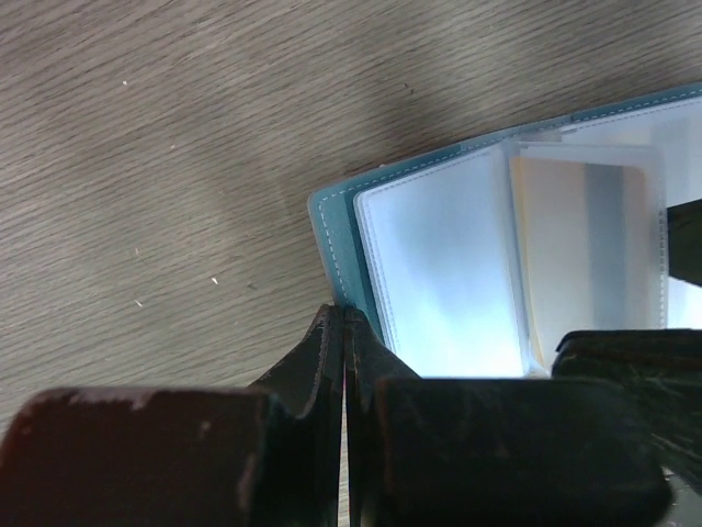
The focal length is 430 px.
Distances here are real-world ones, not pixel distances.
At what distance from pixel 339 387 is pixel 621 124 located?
135mm

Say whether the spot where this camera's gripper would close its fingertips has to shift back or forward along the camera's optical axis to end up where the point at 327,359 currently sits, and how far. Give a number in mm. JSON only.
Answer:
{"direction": "back", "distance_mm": 55}

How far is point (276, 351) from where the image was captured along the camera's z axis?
0.609ft

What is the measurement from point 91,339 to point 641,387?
196mm

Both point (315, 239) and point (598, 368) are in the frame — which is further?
point (315, 239)

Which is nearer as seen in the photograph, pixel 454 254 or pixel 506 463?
pixel 506 463

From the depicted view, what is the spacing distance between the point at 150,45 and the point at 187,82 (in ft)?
0.053

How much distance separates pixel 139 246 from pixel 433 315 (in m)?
0.117

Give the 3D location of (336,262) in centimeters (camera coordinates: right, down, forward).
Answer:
(-0.6, -0.1, 15.4)

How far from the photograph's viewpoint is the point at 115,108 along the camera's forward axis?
0.151 meters

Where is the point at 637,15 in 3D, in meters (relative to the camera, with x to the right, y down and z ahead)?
(0.095, -0.083, 0.141)

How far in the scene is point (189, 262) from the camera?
0.171 meters

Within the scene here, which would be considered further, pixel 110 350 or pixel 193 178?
pixel 110 350

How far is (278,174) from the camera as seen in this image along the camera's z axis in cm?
15.9

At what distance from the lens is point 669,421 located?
72mm

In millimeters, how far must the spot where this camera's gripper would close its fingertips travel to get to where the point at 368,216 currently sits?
36

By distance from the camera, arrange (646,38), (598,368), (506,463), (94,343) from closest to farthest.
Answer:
(506,463)
(598,368)
(646,38)
(94,343)

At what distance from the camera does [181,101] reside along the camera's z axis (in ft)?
0.494

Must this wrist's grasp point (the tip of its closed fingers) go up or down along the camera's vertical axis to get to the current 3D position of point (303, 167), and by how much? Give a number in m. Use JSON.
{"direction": "up", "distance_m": 0.054}

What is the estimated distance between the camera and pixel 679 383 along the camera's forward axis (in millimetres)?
66

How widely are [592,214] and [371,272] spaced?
0.245 ft

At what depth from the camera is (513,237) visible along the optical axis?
15.8 centimetres

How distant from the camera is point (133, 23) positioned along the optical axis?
0.142 m

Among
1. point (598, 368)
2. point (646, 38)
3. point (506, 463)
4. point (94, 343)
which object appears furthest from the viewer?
point (94, 343)

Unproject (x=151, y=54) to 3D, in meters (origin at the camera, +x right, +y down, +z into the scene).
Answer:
(-0.068, -0.072, 0.145)

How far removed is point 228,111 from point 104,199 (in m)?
0.059

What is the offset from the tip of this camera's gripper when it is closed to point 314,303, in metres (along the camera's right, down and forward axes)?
(-0.012, -0.003, 0.028)
